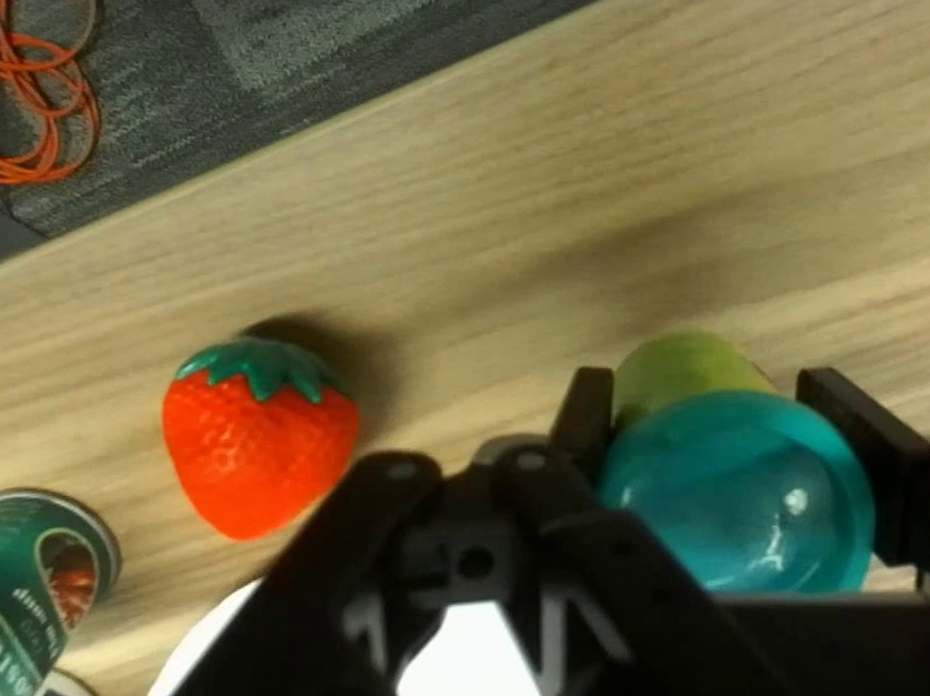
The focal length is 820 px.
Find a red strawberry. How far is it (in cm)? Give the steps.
Location: (260, 411)
Endpoints: (180, 482), (331, 374)
Size in pixels = sqrt((331 - 180)^2 + (482 - 374)^2) = 186 px
True size: about 4.2 cm
Distance = focal length * true size / size in pixels = 820 * 4.2 / 186 = 18.5 cm
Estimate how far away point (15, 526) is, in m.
0.23
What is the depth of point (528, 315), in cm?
21.7
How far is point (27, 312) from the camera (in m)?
0.22
